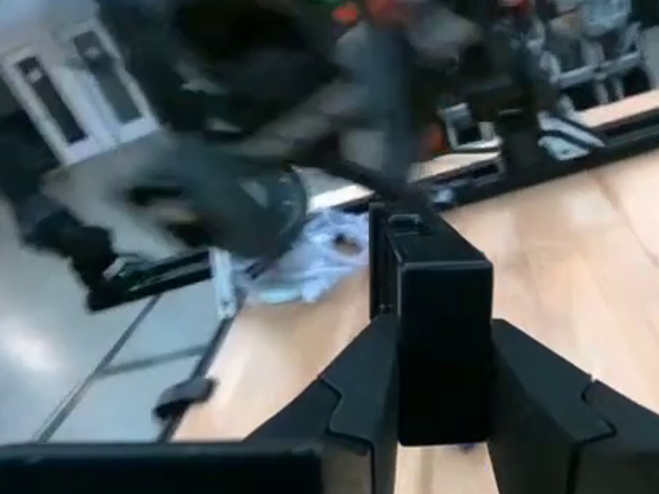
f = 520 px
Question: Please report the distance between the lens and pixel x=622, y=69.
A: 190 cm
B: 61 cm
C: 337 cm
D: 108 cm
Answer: A

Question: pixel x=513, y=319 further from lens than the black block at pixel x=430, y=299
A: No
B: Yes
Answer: B

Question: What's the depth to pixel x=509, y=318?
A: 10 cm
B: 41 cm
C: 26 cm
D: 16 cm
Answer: B

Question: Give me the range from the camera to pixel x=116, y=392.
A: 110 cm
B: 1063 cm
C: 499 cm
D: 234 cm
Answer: D

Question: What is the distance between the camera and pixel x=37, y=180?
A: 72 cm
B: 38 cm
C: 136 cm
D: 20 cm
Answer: A

